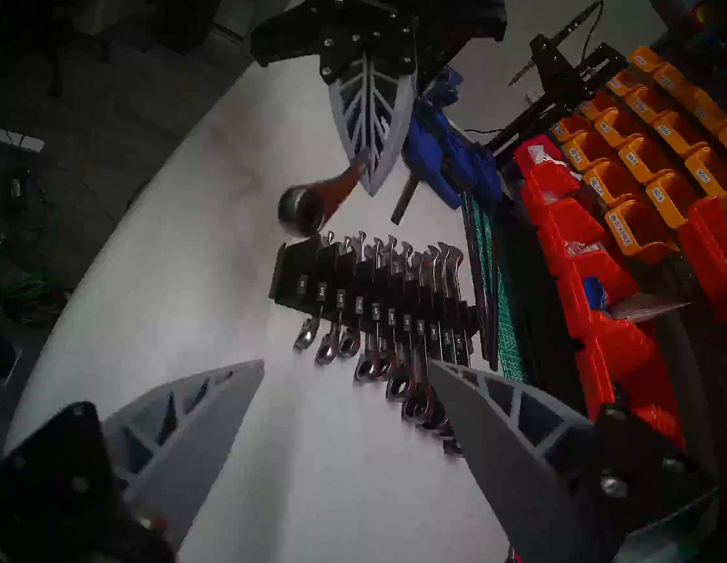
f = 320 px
(1) Quick one: how much further out is the spot at pixel 494,85 than the spot at pixel 93,215? Roughly is fine. Use a full sentence.
Solution: Behind the spot at pixel 93,215, at a greater camera distance, sits the spot at pixel 494,85, by 36 inches.
(2) Quick one: how much further out is the spot at pixel 583,330 than the spot at pixel 247,173? Roughly is fine. Use a full sentence.
Solution: Behind the spot at pixel 247,173, at a greater camera distance, sits the spot at pixel 583,330, by 2 inches.
(3) Quick one: how much further out is the spot at pixel 140,156 than the rack at pixel 369,298? Roughly is fine. Use a full sentence.
Solution: Behind the rack at pixel 369,298, at a greater camera distance, sits the spot at pixel 140,156, by 35 inches.
